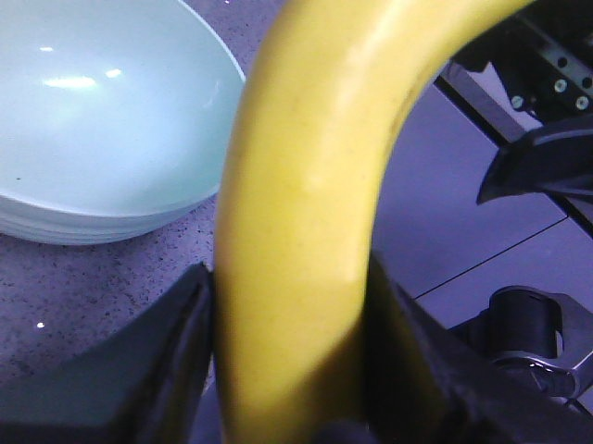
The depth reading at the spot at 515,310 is 17 inches.
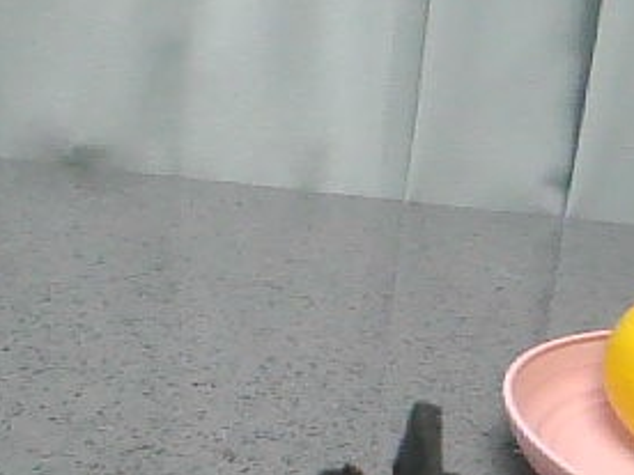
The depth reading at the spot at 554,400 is 16 inches.
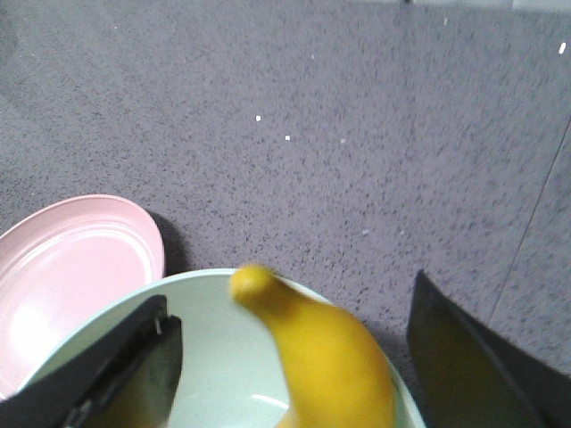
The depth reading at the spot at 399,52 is 17 inches.
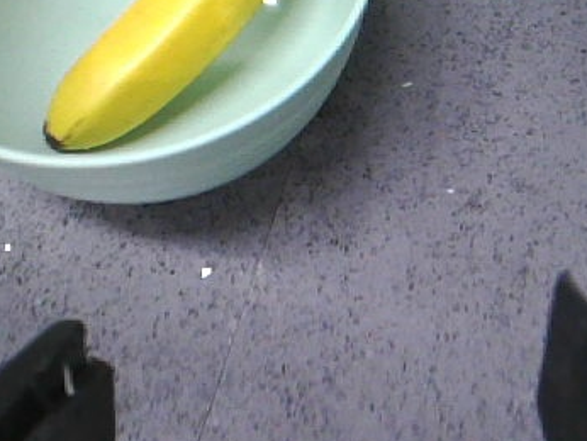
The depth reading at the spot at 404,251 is 14 inches.
